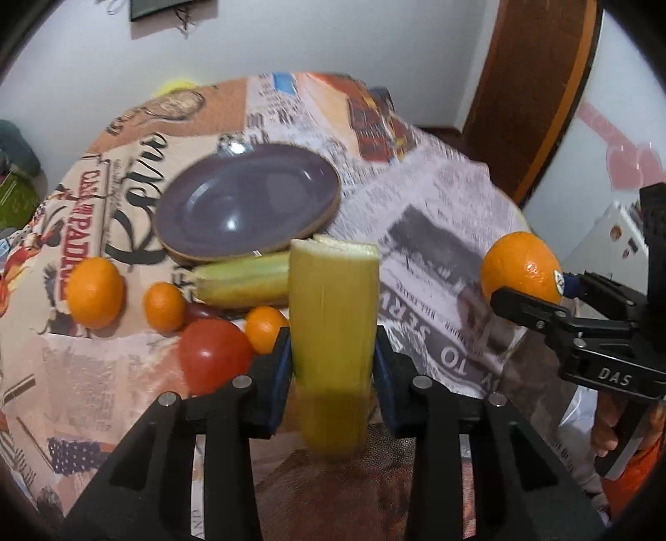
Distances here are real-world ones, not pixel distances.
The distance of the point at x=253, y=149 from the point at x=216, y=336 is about 24.7 centimetres.
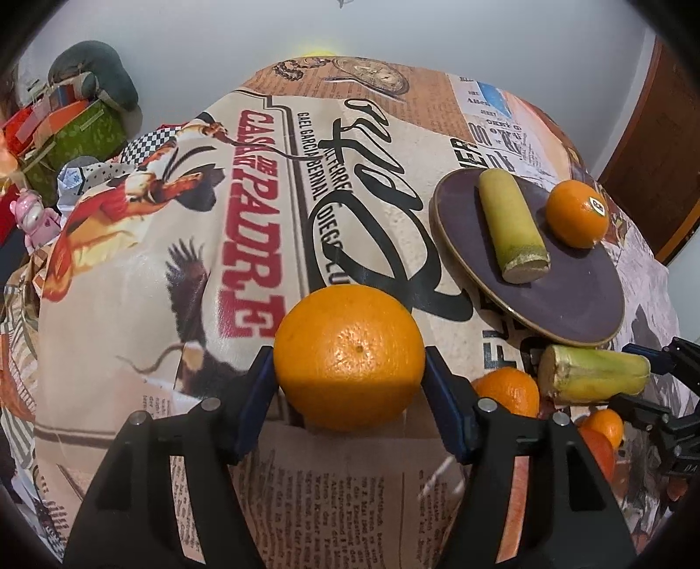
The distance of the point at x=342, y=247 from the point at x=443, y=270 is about 6.4 centimetres.
